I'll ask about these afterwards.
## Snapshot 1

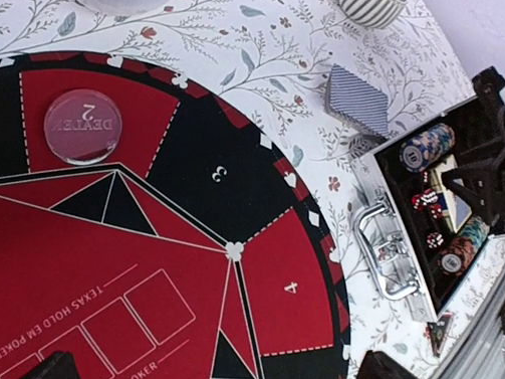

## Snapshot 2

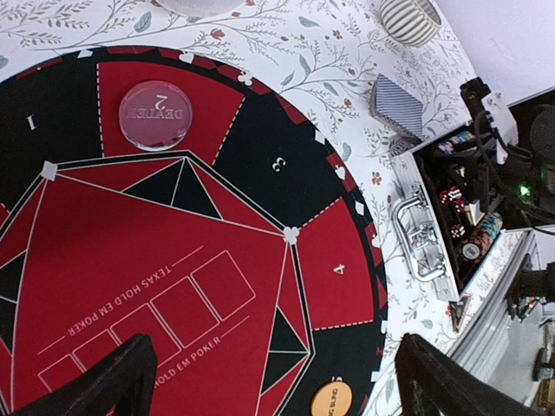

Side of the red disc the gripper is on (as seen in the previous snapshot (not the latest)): right
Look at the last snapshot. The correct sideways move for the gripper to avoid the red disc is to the right.
